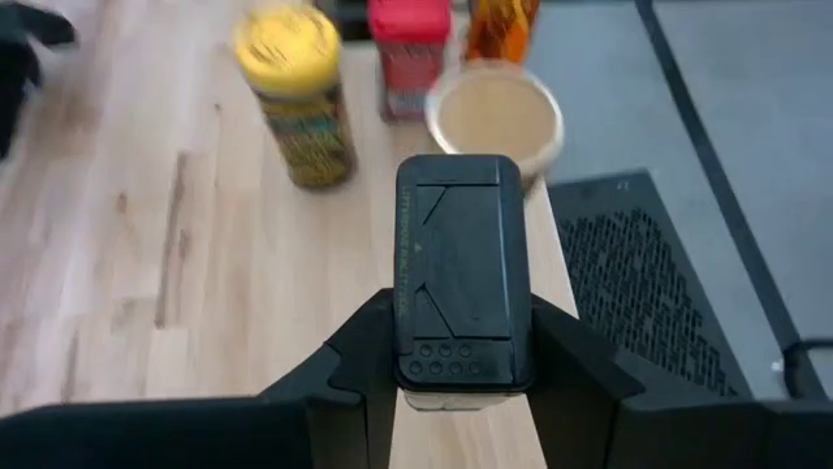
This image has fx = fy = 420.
I'd like to know the width of the dark square tin.
29 millimeters

Can u tell how long the dark square tin is
a) 55 millimeters
b) 116 millimeters
c) 37 millimeters
d) 80 millimeters
a) 55 millimeters

